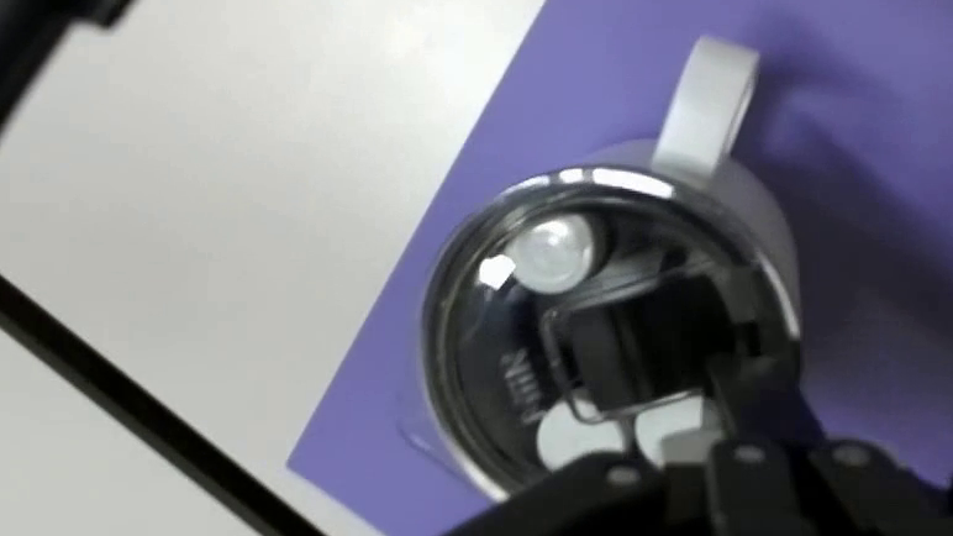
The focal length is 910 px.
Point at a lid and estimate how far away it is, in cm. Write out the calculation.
Position in the image: (607, 282)
Edge pixels: (429, 394), (744, 228)
Size in the image = √((744 − 429)² + (394 − 228)²) = 356 px
Real size ≈ 8.1 cm
Depth = focal length × real size / size in the image = 910 × 8.1 / 356 = 20.7 cm
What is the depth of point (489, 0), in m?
0.279
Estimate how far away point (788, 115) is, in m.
0.268
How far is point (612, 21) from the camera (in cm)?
27.2
